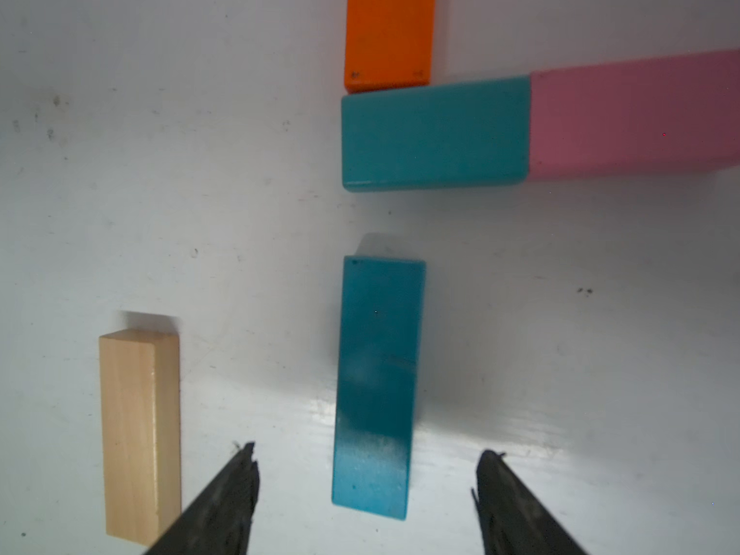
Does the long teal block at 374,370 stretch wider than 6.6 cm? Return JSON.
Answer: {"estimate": false}
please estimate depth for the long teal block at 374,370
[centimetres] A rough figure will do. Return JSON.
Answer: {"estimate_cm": 12}
